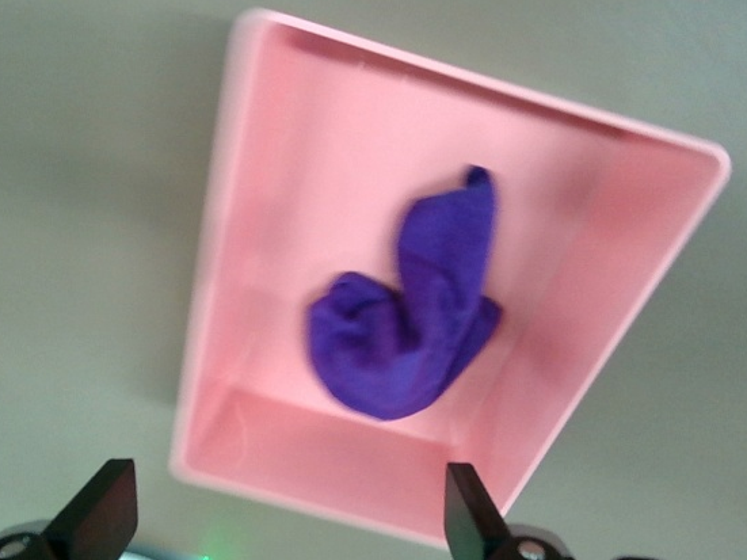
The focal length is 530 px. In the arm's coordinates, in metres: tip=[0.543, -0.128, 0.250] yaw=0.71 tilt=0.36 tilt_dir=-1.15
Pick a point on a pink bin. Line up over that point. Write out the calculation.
Pink bin: at (342, 128)
Where the gripper would land: (348, 212)
Gap right in the picture ≈ -0.005 m
Gap up in the picture ≈ 0.061 m
Picture right, in the arm's axes = (cos(yaw), sin(yaw)) = (cos(0.71), sin(0.71)) = (0.758, 0.652)
Picture up, in the arm's axes = (-sin(yaw), cos(yaw)) = (-0.652, 0.758)
Move = gap right × picture right + gap up × picture up = -0.005 × (0.758, 0.652) + 0.061 × (-0.652, 0.758) = (-0.044, 0.043) m
Goal = tip + move = (0.543, -0.128) + (-0.044, 0.043) = (0.499, -0.085) m
Length of the move = √((-0.044)² + 0.043²) = 0.062 m
Lined up before moving (within 0.02 m)? 0.062 ≥ 0.02, so no
